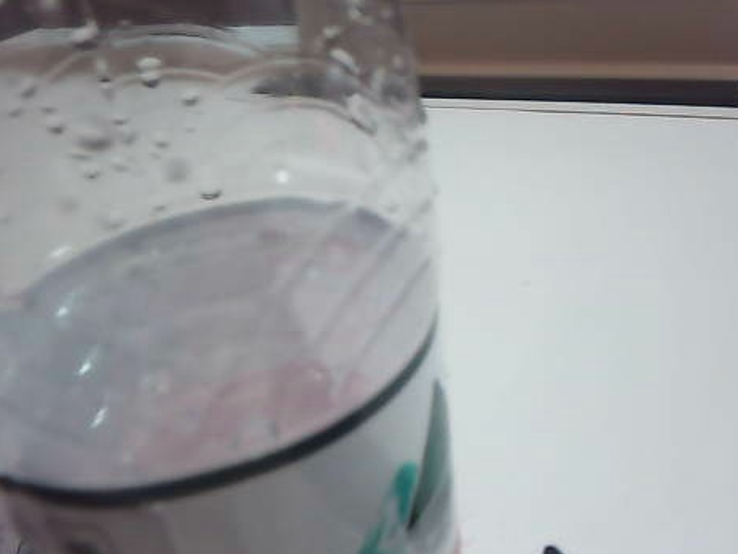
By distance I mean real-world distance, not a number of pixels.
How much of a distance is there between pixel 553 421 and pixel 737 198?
18.2cm

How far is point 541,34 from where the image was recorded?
0.56 m

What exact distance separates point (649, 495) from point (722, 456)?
0.094 ft

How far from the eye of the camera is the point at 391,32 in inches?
24.23

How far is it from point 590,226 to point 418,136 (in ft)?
0.52

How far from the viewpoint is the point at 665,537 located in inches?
8.03

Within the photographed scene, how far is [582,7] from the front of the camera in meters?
0.54

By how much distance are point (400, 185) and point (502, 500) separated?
0.23 metres

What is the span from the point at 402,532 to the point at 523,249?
10.53 inches

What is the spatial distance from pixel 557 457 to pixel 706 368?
2.73 inches

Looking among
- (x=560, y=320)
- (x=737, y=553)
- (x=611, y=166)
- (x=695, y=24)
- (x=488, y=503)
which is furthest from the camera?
(x=695, y=24)

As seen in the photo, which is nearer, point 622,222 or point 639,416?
point 639,416

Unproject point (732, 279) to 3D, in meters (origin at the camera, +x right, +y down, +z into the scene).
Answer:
(0.148, 0.001, 0.304)

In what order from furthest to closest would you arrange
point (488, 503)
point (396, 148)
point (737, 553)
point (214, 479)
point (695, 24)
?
point (695, 24) → point (396, 148) → point (488, 503) → point (737, 553) → point (214, 479)

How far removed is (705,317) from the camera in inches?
11.21

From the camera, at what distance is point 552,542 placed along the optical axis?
0.679 ft

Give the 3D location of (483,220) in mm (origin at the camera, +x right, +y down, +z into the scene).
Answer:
(58, -29, 374)

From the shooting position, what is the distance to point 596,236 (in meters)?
0.35

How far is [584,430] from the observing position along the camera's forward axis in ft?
0.79

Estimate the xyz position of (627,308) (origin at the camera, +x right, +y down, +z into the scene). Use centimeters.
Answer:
(10.3, 1.3, 29.6)

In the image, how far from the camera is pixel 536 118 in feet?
1.58

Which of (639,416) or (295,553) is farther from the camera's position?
(639,416)
